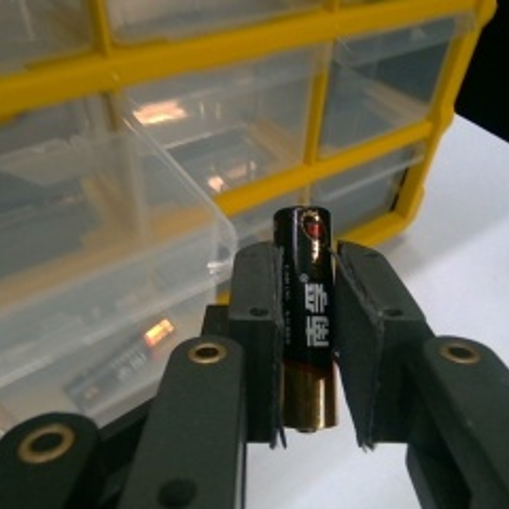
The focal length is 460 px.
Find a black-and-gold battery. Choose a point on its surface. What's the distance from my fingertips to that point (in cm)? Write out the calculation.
Where the fingertips would meet: at (296, 285), depth ≈ 11.4 cm
Black-and-gold battery: at (302, 223), depth ≈ 9.6 cm
Forward = object depth - fingertip depth = 9.6 - 11.4 = -1.8 cm
Right of the fingertips ≈ 0.0 cm
Down from the fingertips ≈ -1.4 cm
Total distance = √(forward² + right² + down²) = √((-1.8)² + 0.0² + (-1.4)²) = 2.3 cm
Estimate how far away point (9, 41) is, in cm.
16.5
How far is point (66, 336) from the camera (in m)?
0.127
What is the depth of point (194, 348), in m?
0.072
